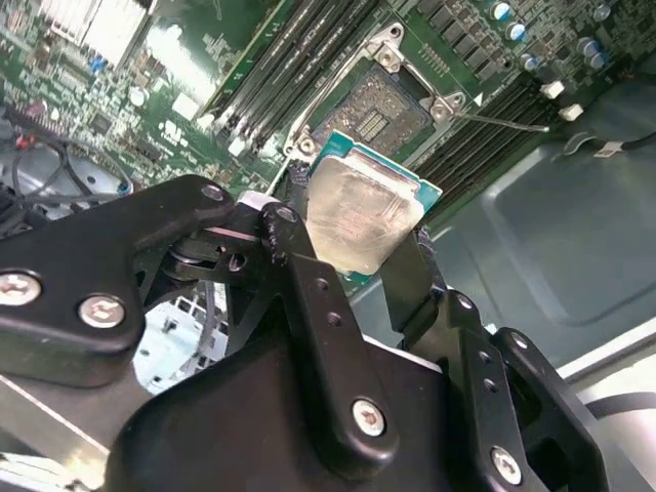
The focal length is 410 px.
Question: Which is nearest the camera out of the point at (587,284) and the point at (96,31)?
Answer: The point at (587,284)

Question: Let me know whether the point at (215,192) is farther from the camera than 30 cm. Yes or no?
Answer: No

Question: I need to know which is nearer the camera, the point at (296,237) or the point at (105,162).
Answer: The point at (296,237)

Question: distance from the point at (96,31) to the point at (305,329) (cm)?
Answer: Approx. 23.1 cm

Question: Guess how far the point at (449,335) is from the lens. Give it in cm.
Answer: Approx. 10.2 cm

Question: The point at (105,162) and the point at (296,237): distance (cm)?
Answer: Approx. 22.7 cm

